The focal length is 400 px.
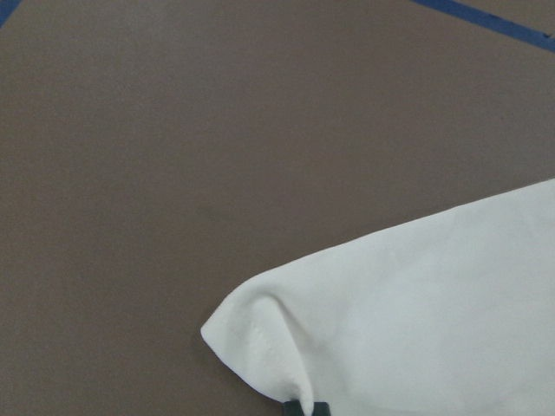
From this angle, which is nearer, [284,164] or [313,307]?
[313,307]

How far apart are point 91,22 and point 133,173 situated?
91 millimetres

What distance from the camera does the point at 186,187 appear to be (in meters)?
0.187

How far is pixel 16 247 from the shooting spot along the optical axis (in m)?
0.178

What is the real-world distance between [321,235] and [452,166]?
0.235 feet

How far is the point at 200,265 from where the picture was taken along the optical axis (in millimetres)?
177

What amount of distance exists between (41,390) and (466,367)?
173 millimetres

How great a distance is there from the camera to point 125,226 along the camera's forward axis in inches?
7.15

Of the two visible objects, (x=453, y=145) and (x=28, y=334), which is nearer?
(x=28, y=334)

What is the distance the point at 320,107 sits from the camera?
19.9 centimetres

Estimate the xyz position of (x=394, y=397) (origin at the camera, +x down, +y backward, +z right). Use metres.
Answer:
(0.075, -0.162, 0.047)

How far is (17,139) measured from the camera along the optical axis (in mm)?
193

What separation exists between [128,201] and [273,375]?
100 mm

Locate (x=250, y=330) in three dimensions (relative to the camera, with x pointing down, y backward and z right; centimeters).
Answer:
(4.9, -16.5, -1.1)

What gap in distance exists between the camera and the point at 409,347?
16.6 centimetres

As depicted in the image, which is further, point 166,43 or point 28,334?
point 166,43

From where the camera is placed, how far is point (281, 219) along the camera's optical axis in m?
0.183

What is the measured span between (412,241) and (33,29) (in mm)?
219

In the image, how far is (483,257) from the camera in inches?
6.97

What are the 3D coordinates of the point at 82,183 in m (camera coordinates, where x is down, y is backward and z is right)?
(-0.013, -0.187, -0.091)

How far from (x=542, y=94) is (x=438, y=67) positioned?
54 mm
